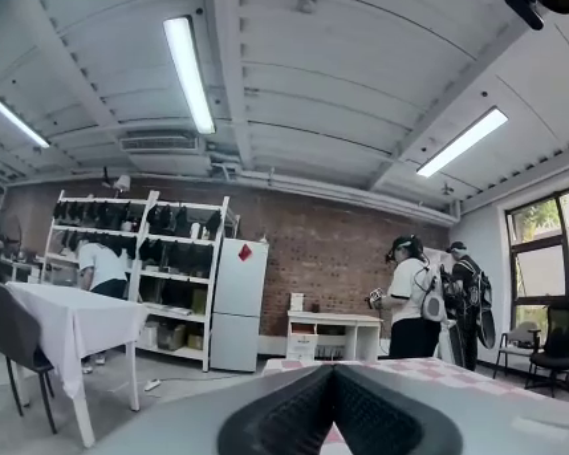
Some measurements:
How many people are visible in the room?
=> Three people
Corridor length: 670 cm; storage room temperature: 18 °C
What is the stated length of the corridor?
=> 670 cm
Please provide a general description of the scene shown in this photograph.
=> The photograph shows an indoor workspace with a brick wall, a pale beamed ceiling and bright strip lights. Several people are standing or bending near tables, shelves and other furniture, and a window admits daylight on the right. A dark gripper is visible at the bottom edge, in front of a table with a checked surface.
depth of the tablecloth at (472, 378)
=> roughly 1.0 ft
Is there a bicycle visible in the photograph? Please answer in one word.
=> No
